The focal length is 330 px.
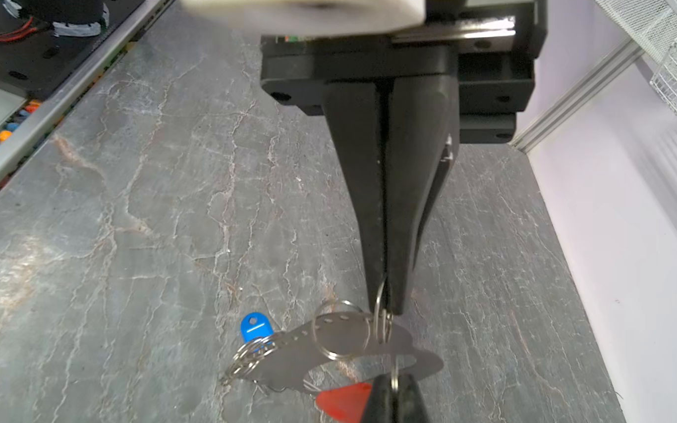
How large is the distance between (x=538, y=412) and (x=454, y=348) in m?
0.127

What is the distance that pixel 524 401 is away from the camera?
1.175 feet

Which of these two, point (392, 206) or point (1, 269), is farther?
point (1, 269)

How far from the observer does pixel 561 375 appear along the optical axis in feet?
1.327

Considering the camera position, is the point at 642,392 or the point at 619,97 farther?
the point at 619,97

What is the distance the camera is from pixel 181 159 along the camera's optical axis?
1.105 feet

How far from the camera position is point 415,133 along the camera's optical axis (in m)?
0.106

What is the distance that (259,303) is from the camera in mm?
297

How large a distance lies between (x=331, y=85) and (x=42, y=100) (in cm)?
31.5

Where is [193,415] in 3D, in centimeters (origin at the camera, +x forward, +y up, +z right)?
(24.1, -12.6, -9.2)

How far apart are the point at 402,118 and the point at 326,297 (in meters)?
0.243

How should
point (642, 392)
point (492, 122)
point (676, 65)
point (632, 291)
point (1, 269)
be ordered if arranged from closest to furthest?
point (492, 122) → point (1, 269) → point (676, 65) → point (642, 392) → point (632, 291)

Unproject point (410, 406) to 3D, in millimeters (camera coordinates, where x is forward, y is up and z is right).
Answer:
(78, -43, 18)

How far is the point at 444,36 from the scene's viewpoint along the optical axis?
10.5 cm

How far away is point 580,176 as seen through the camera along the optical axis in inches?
24.18

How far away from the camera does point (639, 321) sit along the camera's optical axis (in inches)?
17.94

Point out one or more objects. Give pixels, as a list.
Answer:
- keyring (384, 328)

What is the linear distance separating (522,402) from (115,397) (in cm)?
37.9
